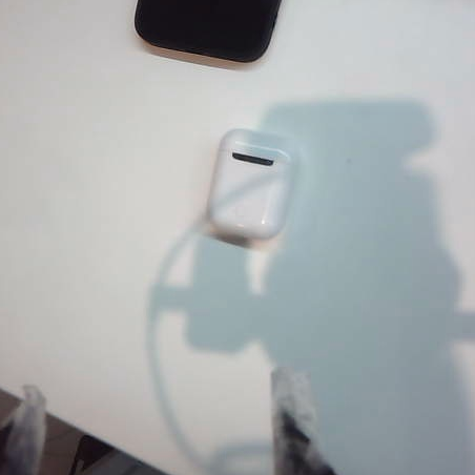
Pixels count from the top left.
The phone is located 23.0 cm from the end effector's fingertips.
